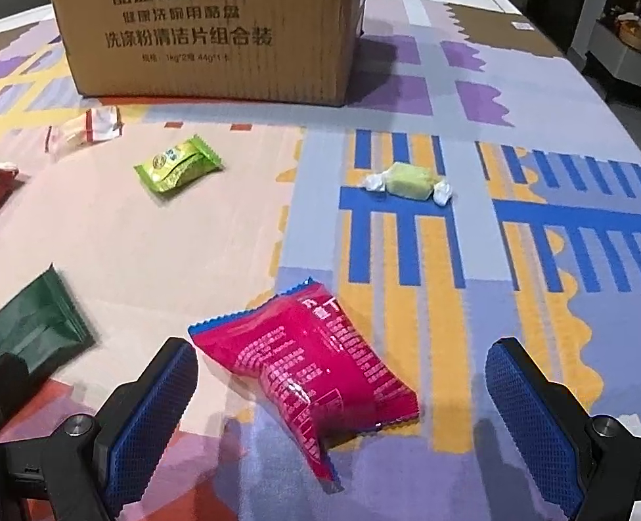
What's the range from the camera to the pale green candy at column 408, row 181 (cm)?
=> The camera is 21.1 cm from the pale green candy at column 408, row 181.
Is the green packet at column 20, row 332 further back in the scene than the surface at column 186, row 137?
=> no
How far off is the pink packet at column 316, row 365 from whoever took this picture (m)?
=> It's 0.128 m away.
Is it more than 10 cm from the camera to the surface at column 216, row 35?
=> yes
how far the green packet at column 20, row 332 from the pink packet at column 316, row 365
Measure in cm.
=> Looks like 14.4 cm.
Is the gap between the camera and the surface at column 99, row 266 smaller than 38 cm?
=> yes
